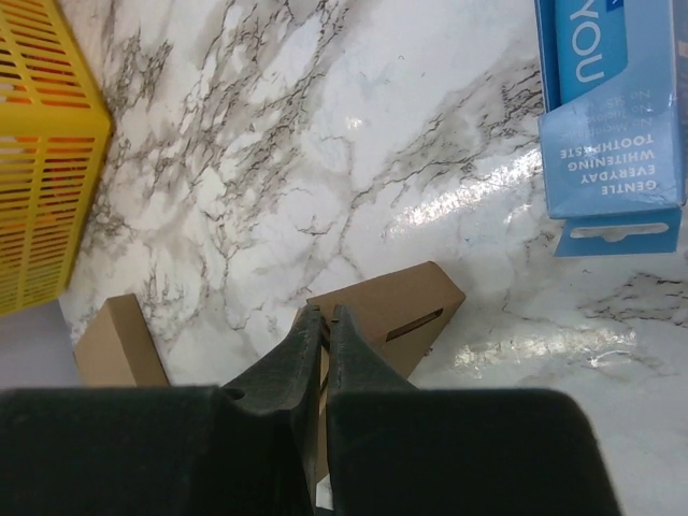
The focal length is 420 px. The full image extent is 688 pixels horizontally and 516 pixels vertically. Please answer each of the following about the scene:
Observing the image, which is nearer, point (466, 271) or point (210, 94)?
point (466, 271)

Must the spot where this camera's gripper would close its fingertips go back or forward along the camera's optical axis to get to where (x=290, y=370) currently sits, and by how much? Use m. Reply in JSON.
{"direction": "back", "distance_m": 0.060}

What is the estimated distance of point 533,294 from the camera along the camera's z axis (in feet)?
0.595

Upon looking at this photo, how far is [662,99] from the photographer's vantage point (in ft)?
0.380

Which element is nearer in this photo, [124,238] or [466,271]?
[466,271]

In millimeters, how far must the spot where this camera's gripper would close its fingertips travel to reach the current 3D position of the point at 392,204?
92

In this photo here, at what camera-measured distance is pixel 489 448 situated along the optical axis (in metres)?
0.031

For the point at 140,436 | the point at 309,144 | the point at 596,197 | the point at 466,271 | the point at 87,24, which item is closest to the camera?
the point at 140,436

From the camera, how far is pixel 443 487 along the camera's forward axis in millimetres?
29

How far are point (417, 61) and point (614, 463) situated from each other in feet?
0.639

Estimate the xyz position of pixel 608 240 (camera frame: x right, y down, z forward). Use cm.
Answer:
(9.0, -0.7, 14.4)

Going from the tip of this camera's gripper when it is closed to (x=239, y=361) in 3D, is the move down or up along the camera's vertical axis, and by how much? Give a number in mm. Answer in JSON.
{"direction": "down", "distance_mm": 65}

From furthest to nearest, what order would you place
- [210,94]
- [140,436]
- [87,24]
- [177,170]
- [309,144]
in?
[87,24], [177,170], [210,94], [309,144], [140,436]

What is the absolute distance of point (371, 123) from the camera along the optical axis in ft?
0.722

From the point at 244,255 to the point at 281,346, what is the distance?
22.3 cm

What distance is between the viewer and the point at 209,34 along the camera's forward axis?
0.297 meters

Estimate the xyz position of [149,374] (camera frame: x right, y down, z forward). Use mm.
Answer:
(-210, 122, 448)

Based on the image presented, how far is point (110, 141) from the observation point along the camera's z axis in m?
0.439

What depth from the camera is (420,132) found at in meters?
0.202

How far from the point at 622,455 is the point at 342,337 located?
0.141 m

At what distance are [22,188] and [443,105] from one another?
16.89 inches

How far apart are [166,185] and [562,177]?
1.108 ft

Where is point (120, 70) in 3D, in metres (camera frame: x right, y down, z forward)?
(-0.214, -0.180, 0.395)

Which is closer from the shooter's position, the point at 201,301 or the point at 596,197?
the point at 596,197

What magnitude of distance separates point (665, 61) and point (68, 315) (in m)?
0.792

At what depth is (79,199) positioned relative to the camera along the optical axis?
48.1 centimetres

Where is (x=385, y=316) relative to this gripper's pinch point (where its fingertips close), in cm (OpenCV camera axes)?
(2.1, 0.2, 1.5)
